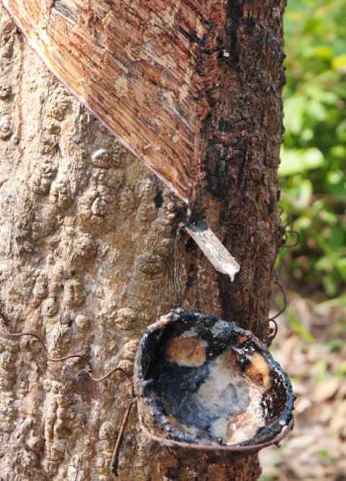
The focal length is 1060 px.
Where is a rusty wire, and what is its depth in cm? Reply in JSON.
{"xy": [277, 314], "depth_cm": 77.5}
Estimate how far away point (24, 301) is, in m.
0.705
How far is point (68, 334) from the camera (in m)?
0.693
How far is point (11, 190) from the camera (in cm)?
70.4
